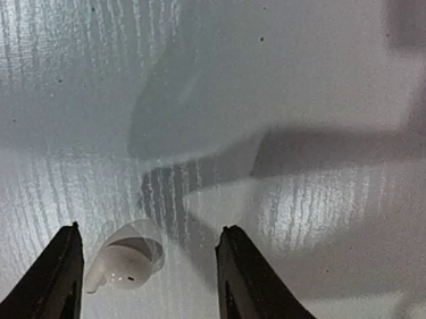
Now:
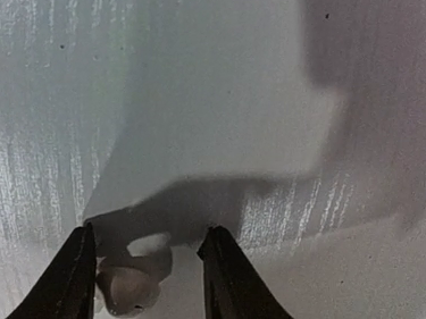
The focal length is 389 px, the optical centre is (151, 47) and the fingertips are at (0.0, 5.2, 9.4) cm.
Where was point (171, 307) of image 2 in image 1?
[171, 284]
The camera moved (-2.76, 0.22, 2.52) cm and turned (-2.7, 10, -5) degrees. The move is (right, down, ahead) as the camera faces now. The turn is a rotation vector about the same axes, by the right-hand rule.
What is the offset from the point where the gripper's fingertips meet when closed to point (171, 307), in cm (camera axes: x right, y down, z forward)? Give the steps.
In image 1: (171, 284)
Lens distortion: significant, but it mostly cancels in the depth
With the camera's turn undone = (171, 284) rotated by (2.7, -10, 5) degrees = (84, 260)
Disparity in x = 84 − 171 = -87 px
Pixels from centre = 84 − 151 = -67 px
Depth = (focal length × move right − pixels from centre × move ahead) ÷ disparity = (389 × (-2.76) − (-67) × 2.52) ÷ (-87) = (-1073.64 − (-168.84)) ÷ (-87) = -904.8 ÷ (-87) = 10.4 cm
Right of the camera ≈ 0.6 cm
Down from the camera ≈ 8.2 cm
Offset = (right, down, depth) − fingertips = (0.6, 8.2, 10.4) − (0.0, 5.2, 9.4) = (0.6, 3.0, 1.0) cm
Between the fingers? no
